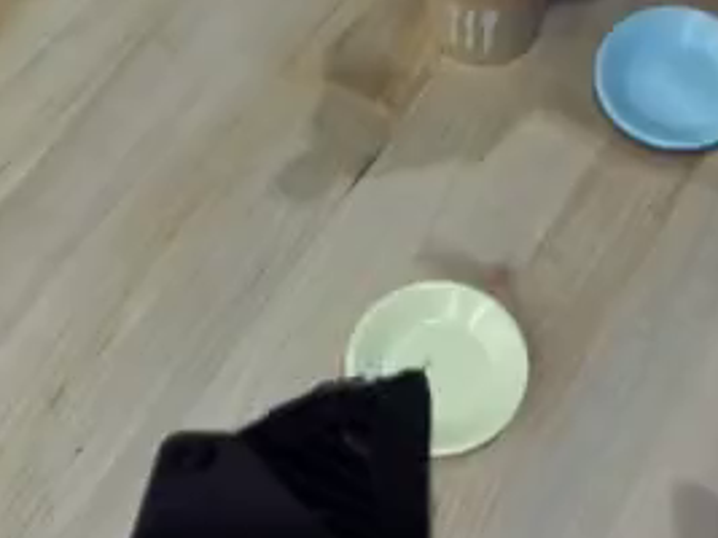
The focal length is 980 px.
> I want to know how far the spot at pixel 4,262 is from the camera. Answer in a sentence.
The estimated depth of the spot at pixel 4,262 from the camera is 47.1 centimeters.
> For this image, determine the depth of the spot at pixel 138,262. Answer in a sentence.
In camera coordinates, the spot at pixel 138,262 has a depth of 46.5 centimeters.
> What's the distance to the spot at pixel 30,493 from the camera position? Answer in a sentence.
The spot at pixel 30,493 appears at a camera distance of 42.7 centimeters.
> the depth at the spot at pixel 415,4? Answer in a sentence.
The spot at pixel 415,4 sits 50.9 centimeters from the camera.
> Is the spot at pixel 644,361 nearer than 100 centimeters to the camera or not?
yes
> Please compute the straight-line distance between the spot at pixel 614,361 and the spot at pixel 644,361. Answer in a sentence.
Going straight from the spot at pixel 614,361 to the spot at pixel 644,361 covers 1.3 centimeters.
